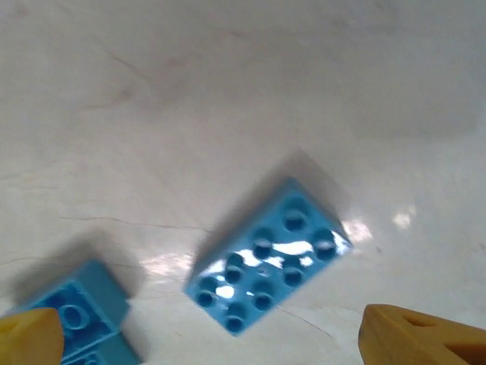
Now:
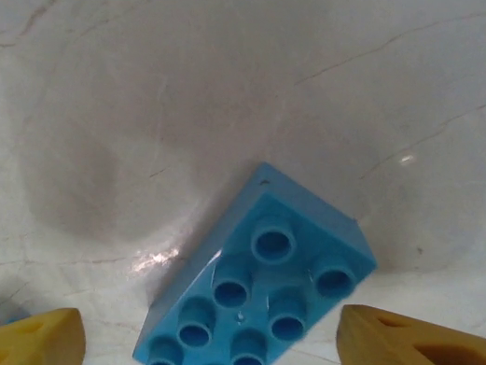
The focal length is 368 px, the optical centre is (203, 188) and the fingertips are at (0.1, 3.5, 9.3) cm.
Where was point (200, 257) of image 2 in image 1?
[237, 231]
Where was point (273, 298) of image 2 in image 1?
[285, 260]
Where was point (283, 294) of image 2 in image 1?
[292, 258]
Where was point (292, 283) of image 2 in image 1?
[300, 251]
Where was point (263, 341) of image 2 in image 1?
[273, 288]
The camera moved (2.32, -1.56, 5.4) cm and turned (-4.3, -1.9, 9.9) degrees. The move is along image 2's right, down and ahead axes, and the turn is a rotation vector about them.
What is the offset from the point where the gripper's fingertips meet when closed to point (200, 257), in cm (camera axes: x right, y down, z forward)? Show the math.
Match in image 1: (237, 231)
Lens distortion: small
With the camera's turn undone = (237, 231) rotated by (4.3, 1.9, -9.9) degrees = (254, 196)
Disparity in y = 196 − 257 = -61 px
Pixels from centre = 196 − 188 = 8 px
Depth = (focal length × move down − pixels from centre × move ahead) / disparity = (368 × (-1.56) − 8 × 5.4) / (-61) = (-574.08 − 43.2) / (-61) = -617.28 / (-61) = 10.1 cm
Right of the camera = (x − centre x) × depth / focal length = (200 − 203) × 10.1 / 368 = -0.1 cm
Down from the camera = (y − centre y) × depth / focal length = (257 − 188) × 10.1 / 368 = 1.9 cm
Offset = (right, down, depth) − fingertips = (-0.1, 1.9, 10.1) − (0.1, 3.5, 9.3) = (-0.2, -1.6, 0.8) cm
Would the fingertips close on that exact spot? maybe
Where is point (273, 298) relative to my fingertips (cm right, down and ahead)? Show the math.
Match in image 1: (285, 260)
Lens distortion: small
With the camera's turn undone = (285, 260) rotated by (4.3, 1.9, -9.9) degrees = (306, 216)
Disparity in y = 216 − 298 = -82 px
Pixels from centre = 216 − 188 = 28 px
Depth = (focal length × move down − pixels from centre × move ahead) / disparity = (368 × (-1.56) − 28 × 5.4) / (-82) = (-574.08 − 151.2) / (-82) = -725.28 / (-82) = 8.8 cm
Right of the camera = (x − centre x) × depth / focal length = (273 − 203) × 8.8 / 368 = 1.7 cm
Down from the camera = (y − centre y) × depth / focal length = (298 − 188) × 8.8 / 368 = 2.6 cm
Offset = (right, down, depth) − fingertips = (1.7, 2.6, 8.8) − (0.1, 3.5, 9.3) = (1.6, -0.9, -0.5) cm
Would the fingertips close on that exact spot? yes
